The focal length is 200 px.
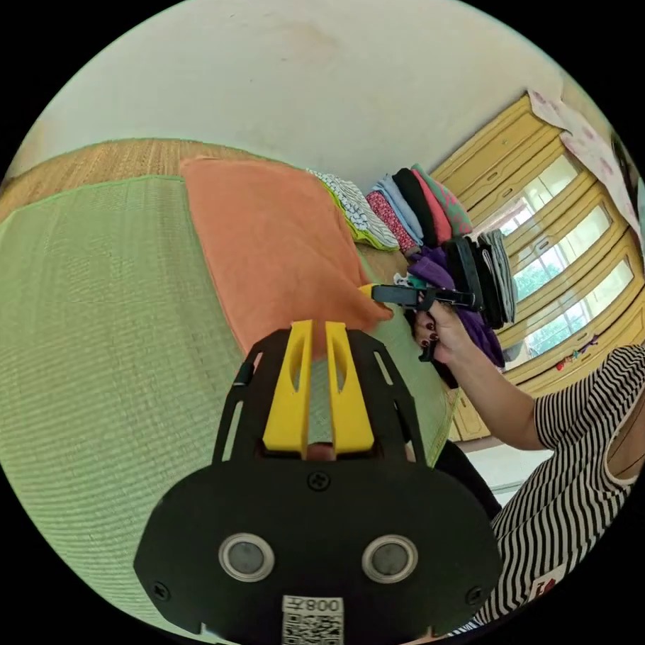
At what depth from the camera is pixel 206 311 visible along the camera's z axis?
0.231 m

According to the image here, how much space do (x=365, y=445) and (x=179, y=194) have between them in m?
0.460

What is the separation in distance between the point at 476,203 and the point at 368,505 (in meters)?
1.562

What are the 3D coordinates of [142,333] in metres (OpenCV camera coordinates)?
(-0.206, 0.010, 0.171)

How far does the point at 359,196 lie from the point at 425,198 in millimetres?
334

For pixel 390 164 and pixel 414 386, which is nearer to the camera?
pixel 414 386

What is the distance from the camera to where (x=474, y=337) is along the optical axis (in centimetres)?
45.8

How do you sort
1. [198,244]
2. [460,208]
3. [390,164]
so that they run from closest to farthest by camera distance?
[198,244], [460,208], [390,164]

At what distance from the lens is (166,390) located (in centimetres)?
16.5

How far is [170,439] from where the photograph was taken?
0.474ft

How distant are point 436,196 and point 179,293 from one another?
1.065 meters

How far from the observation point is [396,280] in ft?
2.031

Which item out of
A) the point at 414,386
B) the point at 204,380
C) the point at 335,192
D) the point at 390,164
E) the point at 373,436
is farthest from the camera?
the point at 390,164

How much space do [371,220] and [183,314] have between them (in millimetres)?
705

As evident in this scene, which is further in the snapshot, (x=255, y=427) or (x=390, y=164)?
(x=390, y=164)

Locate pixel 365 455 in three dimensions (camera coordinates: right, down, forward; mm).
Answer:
(15, 47, 60)

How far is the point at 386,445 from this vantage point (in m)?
0.059

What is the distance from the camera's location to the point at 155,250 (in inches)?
8.43

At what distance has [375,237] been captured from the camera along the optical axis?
0.609m

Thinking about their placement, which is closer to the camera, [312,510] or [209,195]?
[312,510]

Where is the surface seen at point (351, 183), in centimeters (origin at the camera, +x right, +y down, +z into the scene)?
(13.2, -63.3, 78.2)

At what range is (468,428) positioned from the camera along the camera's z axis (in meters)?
1.435

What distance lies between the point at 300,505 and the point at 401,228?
3.335ft
